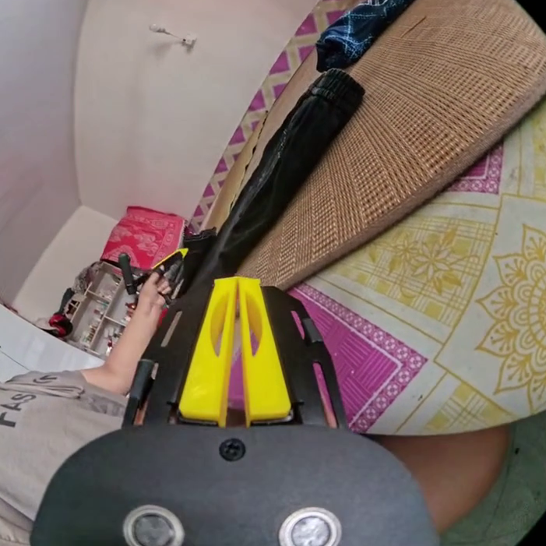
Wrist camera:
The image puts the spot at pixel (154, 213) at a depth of 2.64 metres.
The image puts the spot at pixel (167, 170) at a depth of 2.13 metres.
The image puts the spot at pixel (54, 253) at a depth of 2.08 metres.
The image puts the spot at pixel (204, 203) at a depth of 2.48 metres.
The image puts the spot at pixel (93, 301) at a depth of 2.22 metres.
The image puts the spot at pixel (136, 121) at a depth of 1.62 metres.
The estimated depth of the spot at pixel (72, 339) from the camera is 1.88 metres.
